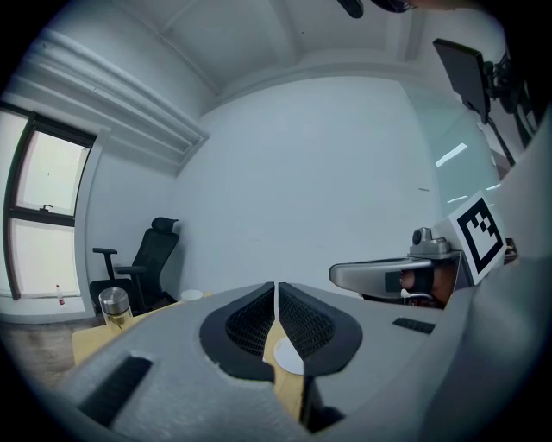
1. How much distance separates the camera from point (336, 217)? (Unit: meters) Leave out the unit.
0.719
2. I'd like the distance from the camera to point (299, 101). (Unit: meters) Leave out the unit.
0.880
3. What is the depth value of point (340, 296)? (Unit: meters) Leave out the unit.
0.075
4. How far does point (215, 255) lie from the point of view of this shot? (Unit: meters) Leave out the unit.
1.014
